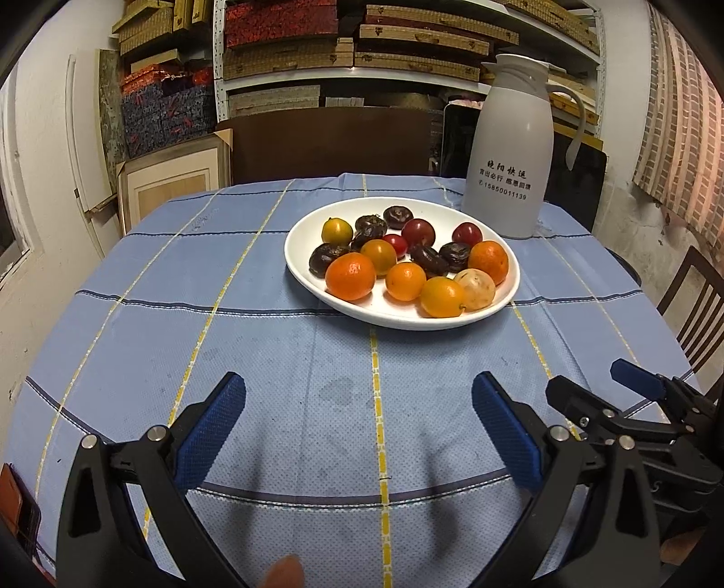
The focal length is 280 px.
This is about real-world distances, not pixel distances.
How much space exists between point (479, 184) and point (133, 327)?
0.51 metres

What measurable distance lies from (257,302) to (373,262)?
0.12 metres

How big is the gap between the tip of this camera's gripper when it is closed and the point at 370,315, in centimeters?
7.7

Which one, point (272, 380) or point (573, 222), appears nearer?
point (272, 380)

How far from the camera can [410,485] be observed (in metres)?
0.14

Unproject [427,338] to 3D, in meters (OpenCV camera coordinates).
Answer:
(0.060, 0.035, 0.236)

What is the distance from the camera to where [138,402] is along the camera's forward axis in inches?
6.67

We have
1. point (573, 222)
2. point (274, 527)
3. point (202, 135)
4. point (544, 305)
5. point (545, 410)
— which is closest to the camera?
point (274, 527)

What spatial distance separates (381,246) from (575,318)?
244 millimetres

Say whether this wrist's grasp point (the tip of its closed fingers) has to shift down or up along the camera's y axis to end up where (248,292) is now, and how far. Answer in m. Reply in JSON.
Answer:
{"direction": "up", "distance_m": 0.040}

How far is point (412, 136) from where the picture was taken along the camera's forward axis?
39.25 inches

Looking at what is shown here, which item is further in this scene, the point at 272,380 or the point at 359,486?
the point at 272,380

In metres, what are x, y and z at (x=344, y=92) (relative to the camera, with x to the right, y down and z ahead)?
(-0.058, -0.870, 0.946)

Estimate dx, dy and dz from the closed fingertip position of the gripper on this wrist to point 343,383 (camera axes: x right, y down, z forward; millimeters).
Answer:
(-11, 29, 70)

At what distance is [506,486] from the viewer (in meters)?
0.13

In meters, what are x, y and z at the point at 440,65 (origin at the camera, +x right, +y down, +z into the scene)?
(0.342, -0.953, 0.809)

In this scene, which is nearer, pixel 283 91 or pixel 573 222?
pixel 573 222

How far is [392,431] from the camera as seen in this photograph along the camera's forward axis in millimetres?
171

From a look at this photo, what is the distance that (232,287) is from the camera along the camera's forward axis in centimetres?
28.5

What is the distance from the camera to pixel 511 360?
0.705ft

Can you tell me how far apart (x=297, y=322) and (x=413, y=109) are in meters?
1.08

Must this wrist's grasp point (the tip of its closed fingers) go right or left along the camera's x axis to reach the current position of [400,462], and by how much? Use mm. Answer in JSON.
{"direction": "right", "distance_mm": 28}

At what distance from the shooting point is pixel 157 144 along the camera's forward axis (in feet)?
3.09

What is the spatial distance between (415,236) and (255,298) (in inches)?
7.40

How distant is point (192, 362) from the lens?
0.682 feet

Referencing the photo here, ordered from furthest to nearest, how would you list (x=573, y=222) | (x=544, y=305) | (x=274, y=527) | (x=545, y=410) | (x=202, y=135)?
(x=202, y=135) > (x=573, y=222) > (x=544, y=305) > (x=545, y=410) > (x=274, y=527)

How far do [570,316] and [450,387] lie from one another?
193 millimetres
